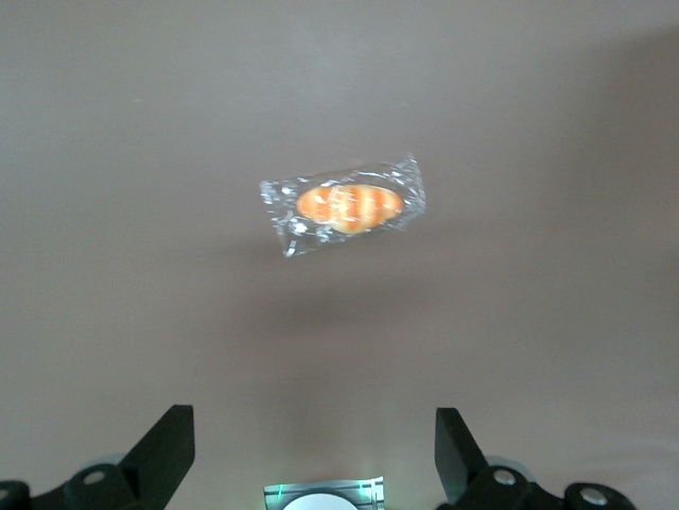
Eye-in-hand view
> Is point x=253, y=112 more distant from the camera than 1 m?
no
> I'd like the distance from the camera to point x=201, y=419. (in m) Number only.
0.621
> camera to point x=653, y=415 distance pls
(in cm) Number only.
64.4
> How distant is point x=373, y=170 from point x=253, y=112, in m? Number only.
0.167
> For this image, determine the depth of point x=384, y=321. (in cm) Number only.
58.7
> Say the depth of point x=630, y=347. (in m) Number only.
0.611
